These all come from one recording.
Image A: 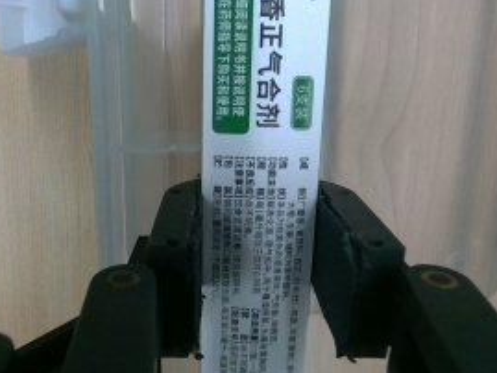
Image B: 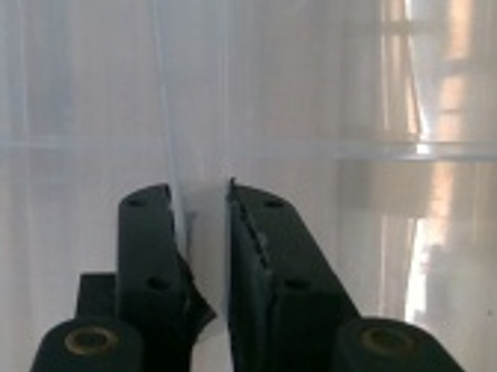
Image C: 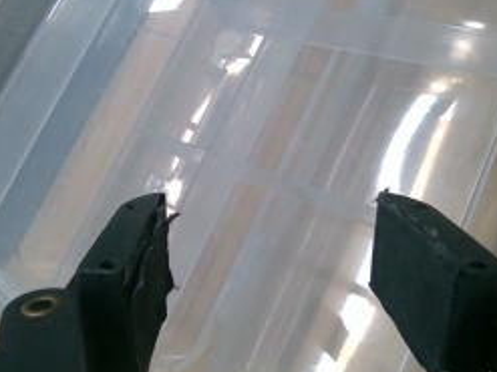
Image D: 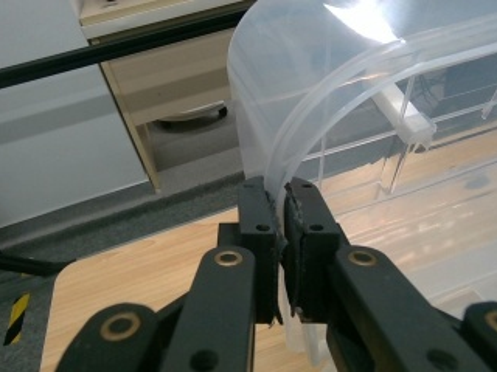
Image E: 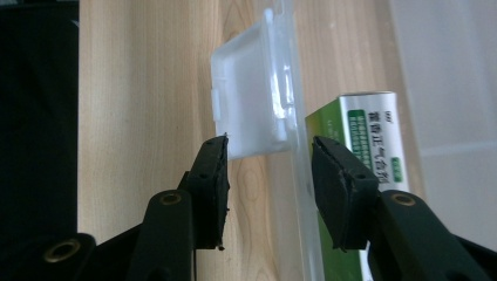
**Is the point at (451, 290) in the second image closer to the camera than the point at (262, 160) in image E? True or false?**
False.

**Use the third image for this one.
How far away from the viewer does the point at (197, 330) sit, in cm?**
Around 32.6cm.

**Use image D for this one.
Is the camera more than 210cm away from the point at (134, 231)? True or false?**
False.

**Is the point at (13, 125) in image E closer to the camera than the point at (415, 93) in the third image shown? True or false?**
True.

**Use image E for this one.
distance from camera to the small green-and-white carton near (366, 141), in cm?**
Around 11.6cm.

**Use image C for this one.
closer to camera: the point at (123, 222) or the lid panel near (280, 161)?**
The point at (123, 222).

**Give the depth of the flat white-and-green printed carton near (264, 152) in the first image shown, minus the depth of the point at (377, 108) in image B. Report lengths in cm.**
-17.6cm.

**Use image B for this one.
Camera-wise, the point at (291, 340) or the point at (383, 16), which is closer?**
The point at (291, 340).

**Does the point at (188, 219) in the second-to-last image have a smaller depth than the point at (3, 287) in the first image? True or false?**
False.

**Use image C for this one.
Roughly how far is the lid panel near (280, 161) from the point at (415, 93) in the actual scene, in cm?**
Around 11.2cm.

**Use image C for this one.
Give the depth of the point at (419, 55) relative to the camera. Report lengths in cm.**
Around 34.3cm.

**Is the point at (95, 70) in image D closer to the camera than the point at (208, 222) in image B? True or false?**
False.

